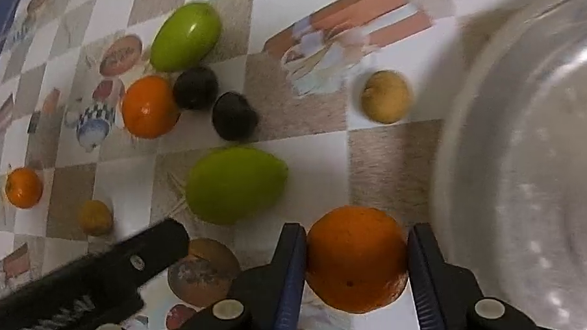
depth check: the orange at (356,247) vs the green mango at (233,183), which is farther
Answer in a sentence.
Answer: Between the orange at (356,247) and the green mango at (233,183), the one lying at greater depth is the green mango.
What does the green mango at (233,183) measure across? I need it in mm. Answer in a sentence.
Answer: The real width of the green mango at (233,183) is roughly 36 mm.
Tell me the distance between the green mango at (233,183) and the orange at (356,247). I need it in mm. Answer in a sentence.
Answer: The distance of the green mango at (233,183) from the orange at (356,247) is about 89 mm.
